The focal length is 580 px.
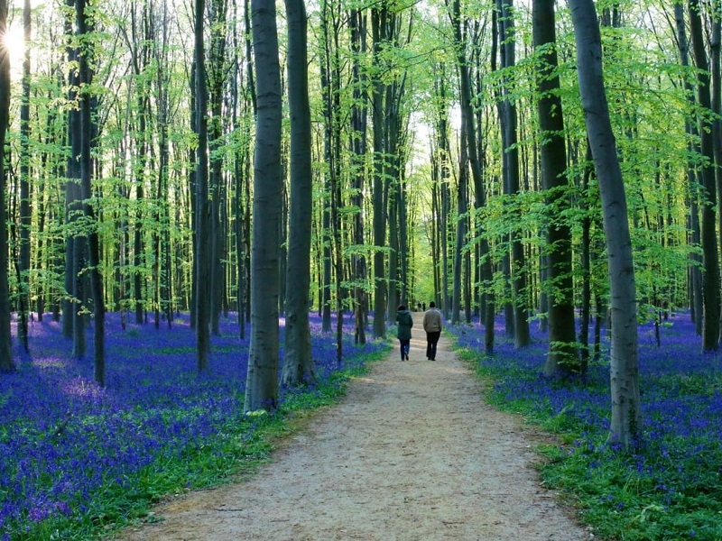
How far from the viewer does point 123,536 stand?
5.09 metres

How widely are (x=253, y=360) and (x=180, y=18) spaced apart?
26759 millimetres

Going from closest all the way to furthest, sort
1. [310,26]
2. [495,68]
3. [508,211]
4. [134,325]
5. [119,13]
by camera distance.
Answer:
[508,211]
[310,26]
[495,68]
[119,13]
[134,325]

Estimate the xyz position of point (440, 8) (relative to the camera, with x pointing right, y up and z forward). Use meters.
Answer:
(2.82, 9.27, 20.56)

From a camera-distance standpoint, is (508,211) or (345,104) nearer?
(508,211)

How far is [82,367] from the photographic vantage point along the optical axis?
51.7 ft

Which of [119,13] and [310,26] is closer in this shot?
[310,26]

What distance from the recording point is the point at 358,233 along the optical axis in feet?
71.1

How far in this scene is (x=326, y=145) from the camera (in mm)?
19109

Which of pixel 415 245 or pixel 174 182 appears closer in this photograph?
pixel 174 182

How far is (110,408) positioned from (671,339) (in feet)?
76.2

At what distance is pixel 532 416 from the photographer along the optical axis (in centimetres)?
995

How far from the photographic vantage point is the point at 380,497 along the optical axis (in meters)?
6.04

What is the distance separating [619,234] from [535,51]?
502cm

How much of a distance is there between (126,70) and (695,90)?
28095 millimetres

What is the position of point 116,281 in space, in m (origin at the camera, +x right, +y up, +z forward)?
(-19.23, -0.89, 45.81)

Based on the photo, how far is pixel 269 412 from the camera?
971 cm

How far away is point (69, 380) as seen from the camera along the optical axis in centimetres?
1316

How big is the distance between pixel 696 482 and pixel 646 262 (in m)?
7.64

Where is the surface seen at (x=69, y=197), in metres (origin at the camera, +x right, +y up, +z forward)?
(-11.34, 2.82, 22.59)

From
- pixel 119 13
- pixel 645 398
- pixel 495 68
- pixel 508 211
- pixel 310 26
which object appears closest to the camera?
pixel 645 398

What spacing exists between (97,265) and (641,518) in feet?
36.0

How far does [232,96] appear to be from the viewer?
30.3 meters
